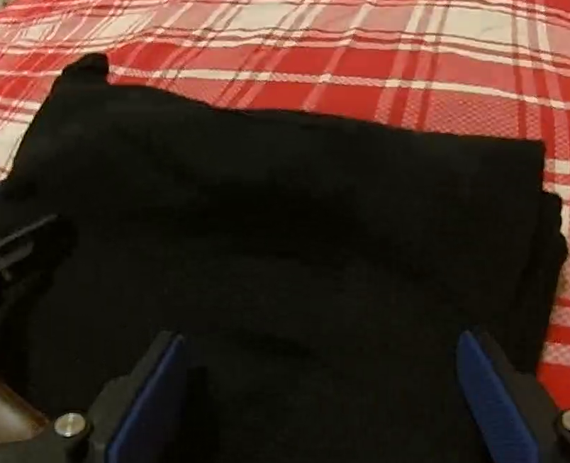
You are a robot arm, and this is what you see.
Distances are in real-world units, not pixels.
Point [13, 454] and point [211, 119] are 13.7 cm apart.
Along the camera's viewing axis, point [87, 380] is 14.2 cm out.
Weighing point [211, 119] against point [101, 4] for camera distance, the nearer is point [211, 119].
